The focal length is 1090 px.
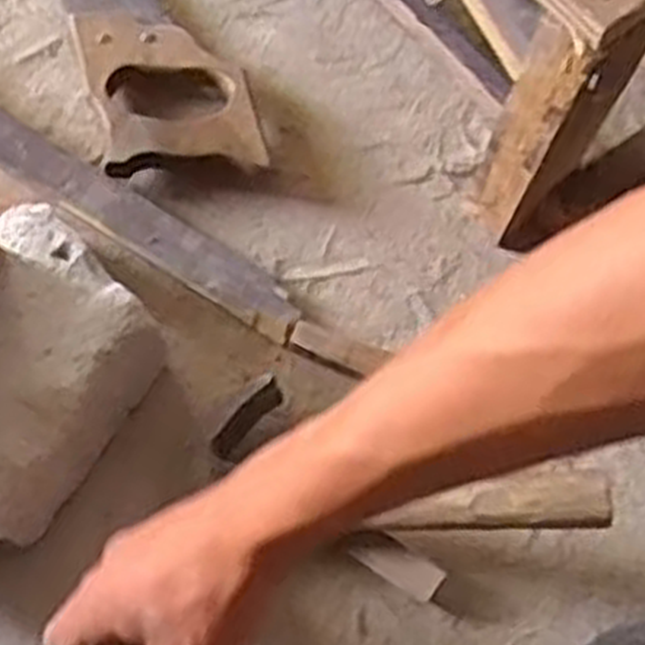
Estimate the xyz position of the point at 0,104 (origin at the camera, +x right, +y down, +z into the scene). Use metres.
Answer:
(-0.205, -0.139, 0.680)

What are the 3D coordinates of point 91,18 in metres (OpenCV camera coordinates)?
(-0.144, -0.189, 0.672)

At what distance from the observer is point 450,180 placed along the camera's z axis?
676mm

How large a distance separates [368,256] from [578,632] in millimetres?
238

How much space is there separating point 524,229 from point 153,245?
0.706 ft

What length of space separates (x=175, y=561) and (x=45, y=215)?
0.234m

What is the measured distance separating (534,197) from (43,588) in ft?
1.151

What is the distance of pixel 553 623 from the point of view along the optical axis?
0.585 metres

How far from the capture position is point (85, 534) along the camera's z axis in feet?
1.878

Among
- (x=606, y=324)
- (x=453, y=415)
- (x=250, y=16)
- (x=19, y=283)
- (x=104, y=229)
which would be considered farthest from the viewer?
(x=250, y=16)

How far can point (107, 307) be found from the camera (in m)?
0.562

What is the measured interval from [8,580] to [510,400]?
33.7 centimetres

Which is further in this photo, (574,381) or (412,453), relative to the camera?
(412,453)

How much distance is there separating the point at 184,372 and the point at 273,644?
160 millimetres

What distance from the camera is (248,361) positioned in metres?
0.630

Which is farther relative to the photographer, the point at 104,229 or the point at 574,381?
the point at 104,229

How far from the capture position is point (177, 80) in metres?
0.667

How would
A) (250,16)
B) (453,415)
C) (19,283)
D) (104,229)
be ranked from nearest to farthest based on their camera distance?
(453,415) → (19,283) → (104,229) → (250,16)

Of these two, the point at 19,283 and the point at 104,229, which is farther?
the point at 104,229

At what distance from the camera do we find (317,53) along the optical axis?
0.700 m

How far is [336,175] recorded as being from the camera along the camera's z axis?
0.670 meters

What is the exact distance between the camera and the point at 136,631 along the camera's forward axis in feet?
1.413

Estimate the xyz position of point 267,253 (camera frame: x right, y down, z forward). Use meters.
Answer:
(-0.033, -0.041, 0.650)
